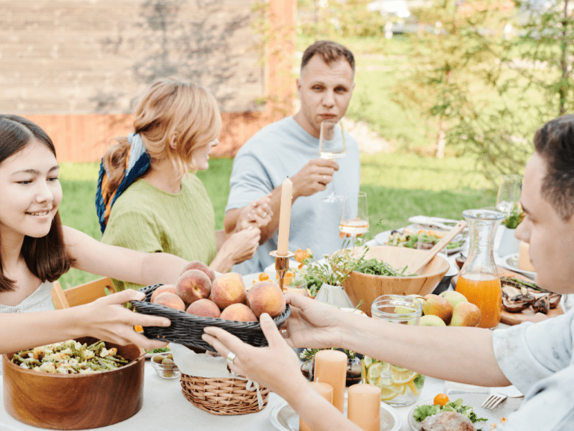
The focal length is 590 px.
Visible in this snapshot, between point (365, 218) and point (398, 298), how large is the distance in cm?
88

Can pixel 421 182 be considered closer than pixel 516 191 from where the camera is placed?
No

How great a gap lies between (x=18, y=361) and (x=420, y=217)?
8.58 feet

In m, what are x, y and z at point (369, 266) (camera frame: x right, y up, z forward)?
(0.31, -0.19, 2.18)

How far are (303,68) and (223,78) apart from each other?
590cm

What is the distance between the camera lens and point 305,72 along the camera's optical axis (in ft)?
12.5

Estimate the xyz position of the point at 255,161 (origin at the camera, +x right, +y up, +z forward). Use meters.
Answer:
(-0.20, 0.33, 3.66)

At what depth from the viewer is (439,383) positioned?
71.7 inches

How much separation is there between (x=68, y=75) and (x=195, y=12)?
2.19m

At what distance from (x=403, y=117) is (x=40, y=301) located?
10378mm

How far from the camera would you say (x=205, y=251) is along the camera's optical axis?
127 inches

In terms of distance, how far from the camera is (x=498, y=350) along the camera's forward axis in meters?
1.60

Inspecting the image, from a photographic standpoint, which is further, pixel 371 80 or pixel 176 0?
pixel 371 80

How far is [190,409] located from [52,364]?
0.39 meters

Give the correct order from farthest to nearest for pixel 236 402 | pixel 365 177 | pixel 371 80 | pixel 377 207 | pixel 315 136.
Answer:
pixel 371 80 → pixel 365 177 → pixel 377 207 → pixel 315 136 → pixel 236 402

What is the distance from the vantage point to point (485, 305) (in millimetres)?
2124

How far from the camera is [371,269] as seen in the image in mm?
2179

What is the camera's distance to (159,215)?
2859 mm

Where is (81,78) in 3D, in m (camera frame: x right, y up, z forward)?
(-3.14, 2.09, 8.94)

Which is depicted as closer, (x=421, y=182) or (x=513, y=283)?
(x=513, y=283)

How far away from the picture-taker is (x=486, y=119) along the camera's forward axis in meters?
8.44

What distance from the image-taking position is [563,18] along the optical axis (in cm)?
601

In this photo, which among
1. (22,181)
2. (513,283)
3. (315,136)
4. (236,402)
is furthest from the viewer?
(315,136)
